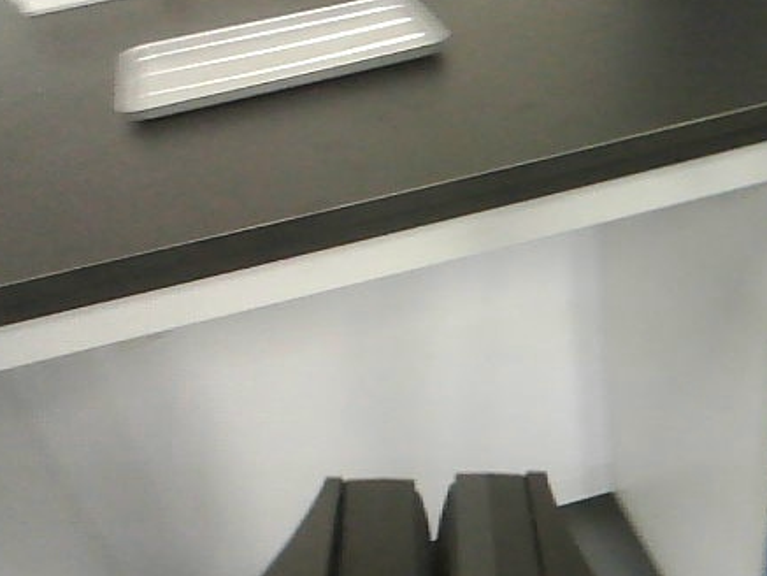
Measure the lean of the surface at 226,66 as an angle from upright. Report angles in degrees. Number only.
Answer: 87
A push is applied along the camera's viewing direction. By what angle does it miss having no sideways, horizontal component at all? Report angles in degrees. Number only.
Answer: 55
